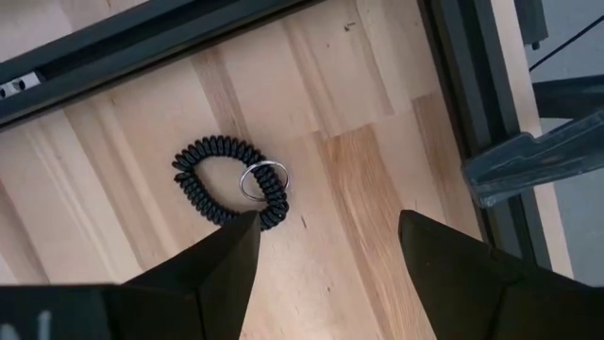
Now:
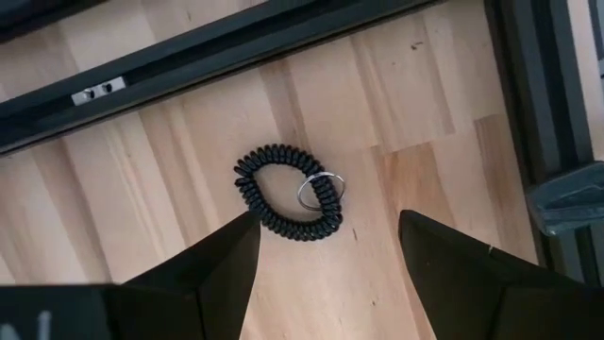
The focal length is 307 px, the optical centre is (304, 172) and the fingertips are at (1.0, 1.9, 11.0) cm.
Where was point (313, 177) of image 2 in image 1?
[254, 166]
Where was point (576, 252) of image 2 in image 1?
[510, 222]
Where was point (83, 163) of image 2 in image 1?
[8, 170]
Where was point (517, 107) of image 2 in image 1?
[450, 85]
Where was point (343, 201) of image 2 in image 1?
[288, 189]
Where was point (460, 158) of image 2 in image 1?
[400, 138]
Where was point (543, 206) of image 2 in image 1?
[476, 179]
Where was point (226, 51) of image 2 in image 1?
[150, 39]
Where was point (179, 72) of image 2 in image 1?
[101, 64]
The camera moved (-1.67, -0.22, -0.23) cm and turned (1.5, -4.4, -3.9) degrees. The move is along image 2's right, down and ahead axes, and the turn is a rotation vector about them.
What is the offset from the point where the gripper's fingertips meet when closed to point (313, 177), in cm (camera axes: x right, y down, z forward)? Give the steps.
Match in image 1: (254, 166)
Lens distortion: small
With the camera's turn undone = (254, 166) rotated by (-1.5, 4.4, 3.9) degrees = (278, 171)
Shift in x = 278 - 313 = -35 px
Pixels from centre = 278 - 304 = -26 px
Depth = (focal length * move right - pixels from centre * move ahead) / shift = (307 * (-1.67) - (-26) * (-0.23)) / (-35) = (-512.69 - 5.98) / (-35) = -518.67 / (-35) = 14.8 cm
Right of the camera = (x - centre x) * depth / focal length = (313 - 304) * 14.8 / 307 = 0.4 cm
Down from the camera = (y - centre y) * depth / focal length = (177 - 172) * 14.8 / 307 = 0.2 cm
From the fingertips = (right, down, depth) - fingertips = (0.4, 0.2, 14.8) - (1.0, 1.9, 11.0) = (-0.6, -1.7, 3.8) cm
Would the fingertips close on that exact spot? no
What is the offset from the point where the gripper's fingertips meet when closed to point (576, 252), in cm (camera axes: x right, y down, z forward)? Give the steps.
Match in image 1: (510, 222)
Lens distortion: small
With the camera's turn undone = (510, 222) rotated by (-1.5, 4.4, 3.9) degrees = (543, 249)
Shift in x = 543 - 576 = -33 px
Pixels from centre = 543 - 304 = 239 px
Depth = (focal length * move right - pixels from centre * move ahead) / shift = (307 * (-1.67) - 239 * (-0.23)) / (-33) = (-512.69 - (-54.97)) / (-33) = -457.72 / (-33) = 13.9 cm
Right of the camera ~ 12.5 cm
Down from the camera ~ 3.7 cm
From the fingertips = (right, down, depth) - fingertips = (12.5, 3.7, 13.9) - (1.0, 1.9, 11.0) = (11.5, 1.8, 2.9) cm
Would the fingertips close on that exact spot? no
